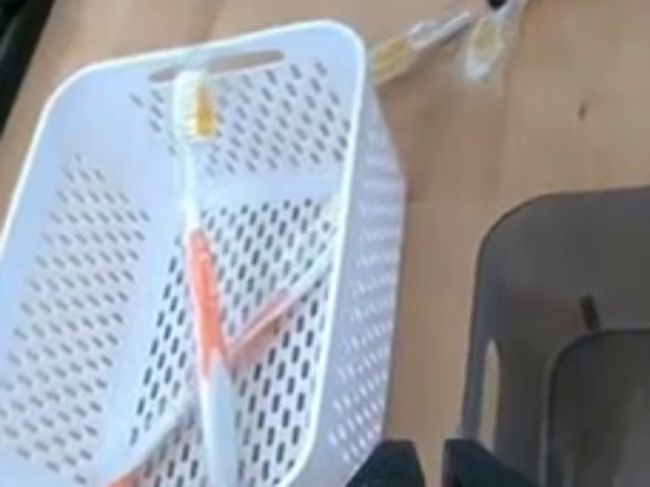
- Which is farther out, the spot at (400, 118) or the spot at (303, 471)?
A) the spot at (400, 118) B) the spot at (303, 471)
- A
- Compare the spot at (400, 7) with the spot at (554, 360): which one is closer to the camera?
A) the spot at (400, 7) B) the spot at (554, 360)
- B
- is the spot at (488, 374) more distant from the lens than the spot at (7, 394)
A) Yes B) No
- B
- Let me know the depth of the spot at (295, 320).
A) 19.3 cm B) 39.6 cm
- B
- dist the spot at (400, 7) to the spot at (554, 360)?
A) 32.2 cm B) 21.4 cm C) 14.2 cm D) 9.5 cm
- B
